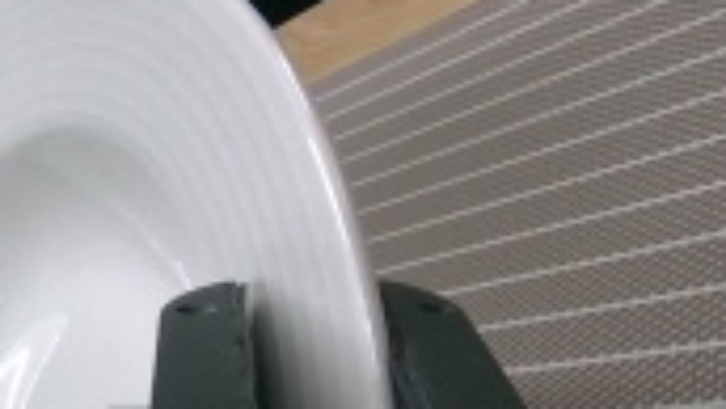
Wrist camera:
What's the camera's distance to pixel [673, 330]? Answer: 19.1 centimeters
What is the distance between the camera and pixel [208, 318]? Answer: 9.1 centimeters
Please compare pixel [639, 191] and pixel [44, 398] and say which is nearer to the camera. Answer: pixel [44, 398]
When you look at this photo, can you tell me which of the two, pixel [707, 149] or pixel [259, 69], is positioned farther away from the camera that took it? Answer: pixel [707, 149]
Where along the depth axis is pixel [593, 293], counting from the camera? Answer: 21.0 centimeters
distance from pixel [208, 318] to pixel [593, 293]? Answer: 13.6 centimeters
